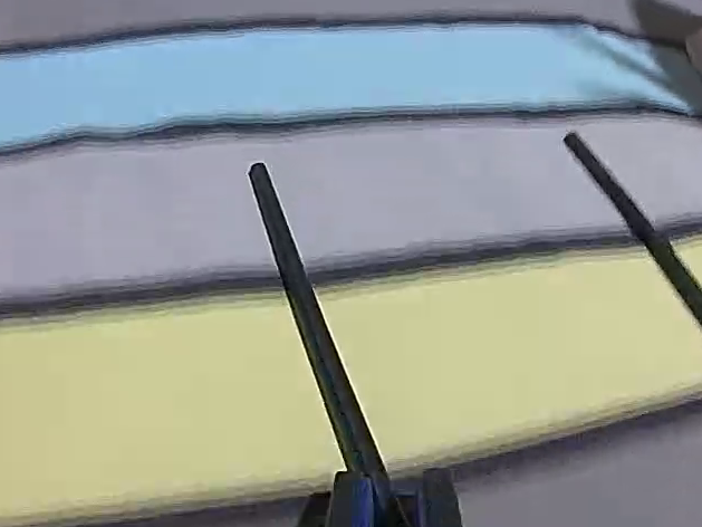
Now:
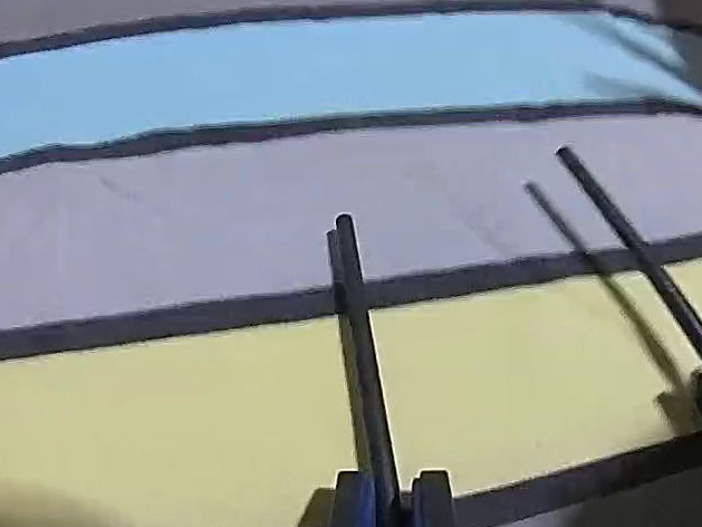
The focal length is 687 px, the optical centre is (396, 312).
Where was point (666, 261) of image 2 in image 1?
[665, 239]
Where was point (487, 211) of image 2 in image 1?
[493, 196]
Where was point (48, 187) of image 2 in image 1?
[78, 166]
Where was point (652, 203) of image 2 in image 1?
[644, 190]
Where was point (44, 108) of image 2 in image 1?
[71, 98]
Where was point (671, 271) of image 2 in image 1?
[672, 247]
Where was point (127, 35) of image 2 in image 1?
[148, 36]
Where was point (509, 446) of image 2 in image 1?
[527, 399]
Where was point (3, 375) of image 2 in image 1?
[37, 335]
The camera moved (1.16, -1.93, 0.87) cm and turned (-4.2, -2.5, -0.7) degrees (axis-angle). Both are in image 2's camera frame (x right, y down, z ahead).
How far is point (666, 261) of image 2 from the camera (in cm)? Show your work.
Same point in image 1: (665, 239)
Lens distortion: too large to triangulate
Depth by eye ≈ 17.3 cm
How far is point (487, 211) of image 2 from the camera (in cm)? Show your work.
Same point in image 1: (493, 196)
Lens distortion: small
With the camera's turn undone = (493, 196) rotated by (4.2, 2.5, 0.7) degrees = (527, 144)
Parallax in y = 144 - 211 = -67 px
Pixels from centre = 144 - 312 = -168 px
Depth = (focal length · move down - pixels from centre · move ahead) / parallax = (687 · (-1.93) - (-168) · 0.87) / (-67) = (-1325.91 - (-146.16)) / (-67) = -1179.75 / (-67) = 17.6 cm
